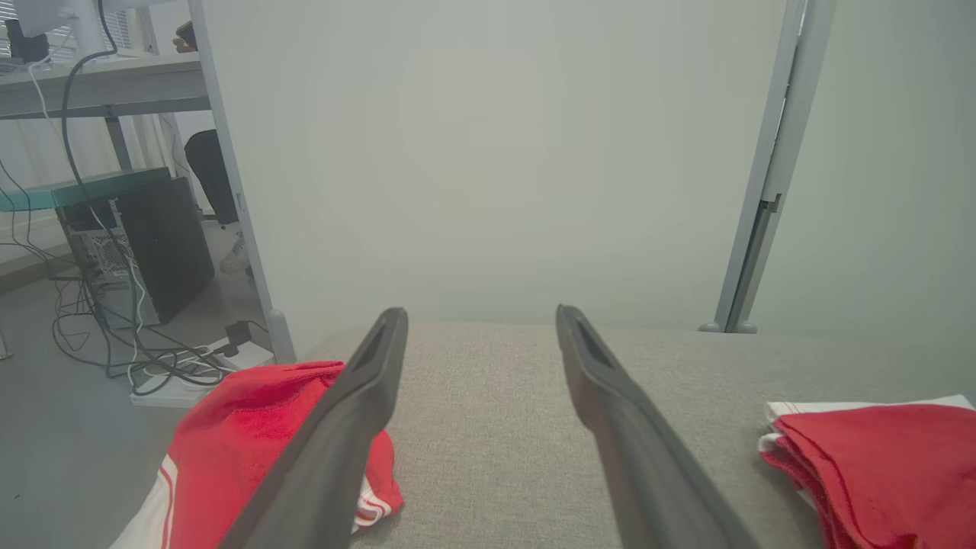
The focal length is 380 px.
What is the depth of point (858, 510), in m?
0.199
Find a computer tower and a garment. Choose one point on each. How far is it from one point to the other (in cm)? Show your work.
Computer tower: at (150, 219), depth: about 131.3 cm
Garment: at (201, 149), depth: about 139.2 cm
Difference in the image plane: about 30.9 cm
Depth difference = 139.2 - 131.3 = 7.9 cm
Total distance = sqrt(difference in the image plane^2 + depth difference^2) = sqrt(30.9^2 + 7.9^2) = 31.9 cm
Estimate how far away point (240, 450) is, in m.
0.259
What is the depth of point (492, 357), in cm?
43.4
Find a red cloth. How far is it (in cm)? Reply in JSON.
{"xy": [879, 460], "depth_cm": 21.8}
